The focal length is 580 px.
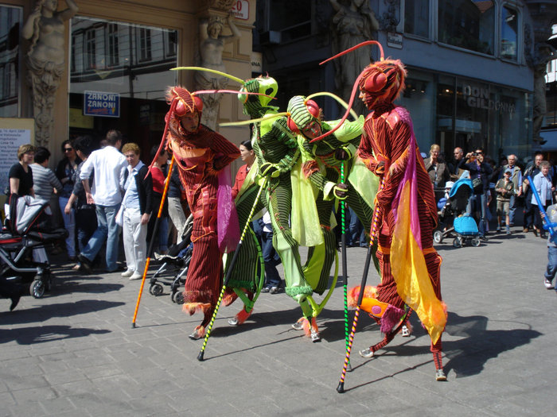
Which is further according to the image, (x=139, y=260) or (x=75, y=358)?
(x=139, y=260)

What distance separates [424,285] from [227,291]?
209 cm

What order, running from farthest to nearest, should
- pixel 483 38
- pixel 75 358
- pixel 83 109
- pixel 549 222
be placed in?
pixel 483 38 > pixel 83 109 > pixel 549 222 > pixel 75 358

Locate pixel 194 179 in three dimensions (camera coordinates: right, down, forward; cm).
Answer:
(-77, -27, 526)

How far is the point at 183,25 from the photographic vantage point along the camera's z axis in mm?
11859

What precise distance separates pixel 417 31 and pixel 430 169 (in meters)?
6.54

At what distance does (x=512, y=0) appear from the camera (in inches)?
803

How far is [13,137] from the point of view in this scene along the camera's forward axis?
8.85 m

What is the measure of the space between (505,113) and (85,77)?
50.6 ft

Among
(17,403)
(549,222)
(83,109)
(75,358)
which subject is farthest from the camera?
(83,109)

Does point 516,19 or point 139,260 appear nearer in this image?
point 139,260

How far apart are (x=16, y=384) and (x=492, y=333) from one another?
160 inches

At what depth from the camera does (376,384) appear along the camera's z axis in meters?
4.12

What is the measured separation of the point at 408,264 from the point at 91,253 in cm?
532

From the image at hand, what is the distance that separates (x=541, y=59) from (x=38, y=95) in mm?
18443

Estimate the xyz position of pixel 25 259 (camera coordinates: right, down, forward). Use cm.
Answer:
(-301, 61, 688)

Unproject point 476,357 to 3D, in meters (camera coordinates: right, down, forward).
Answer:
(1.61, 1.21, 4.68)

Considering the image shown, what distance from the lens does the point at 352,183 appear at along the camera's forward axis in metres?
5.45

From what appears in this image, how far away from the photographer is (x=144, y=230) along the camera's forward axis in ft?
25.6

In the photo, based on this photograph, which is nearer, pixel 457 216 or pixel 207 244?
pixel 207 244

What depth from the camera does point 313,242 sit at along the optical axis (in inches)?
202

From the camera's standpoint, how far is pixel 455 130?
18500 mm

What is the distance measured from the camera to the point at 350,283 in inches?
298
